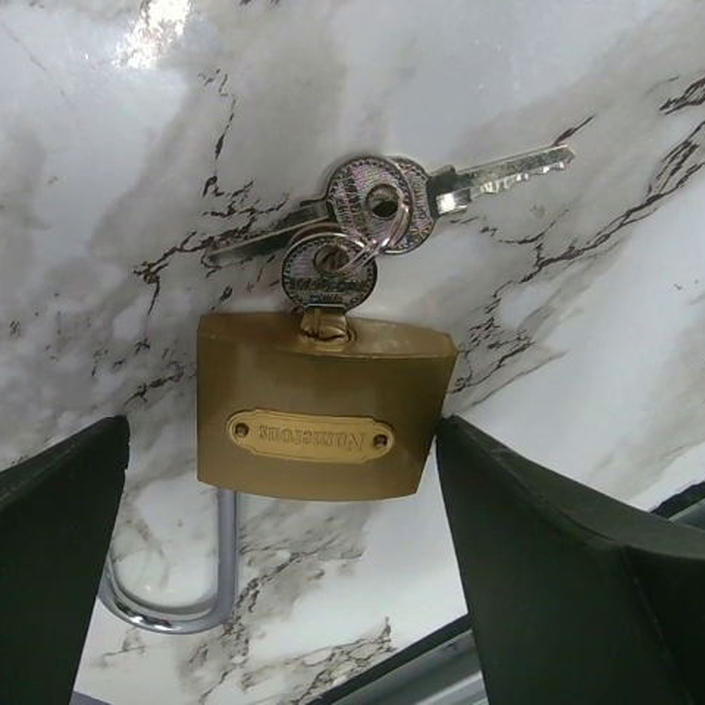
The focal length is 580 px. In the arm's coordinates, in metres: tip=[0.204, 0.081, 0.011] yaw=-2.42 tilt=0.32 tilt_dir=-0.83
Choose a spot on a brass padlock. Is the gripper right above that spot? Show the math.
Brass padlock: at (320, 403)
Where the gripper would land: (281, 431)
Gap right in the image ~ 0.009 m
Gap up in the image ~ 0.018 m
Image right, in the arm's axes = (cos(yaw), sin(yaw)) = (cos(-2.42), sin(-2.42)) = (-0.751, -0.661)
Image up, in the arm's axes = (-sin(yaw), cos(yaw)) = (0.661, -0.751)
Move = gap right * image right + gap up * image up = 0.009 * (-0.751, -0.661) + 0.018 * (0.661, -0.751) = (0.005, -0.019) m
Goal = tip + move = (0.204, 0.081) + (0.005, -0.019) = (0.209, 0.062) m
Length of the move = sqrt(0.005**2 + (-0.019)**2) = 0.01965 m
Lined up (within 0.02 m)? 0.01965 < 0.02, so yes
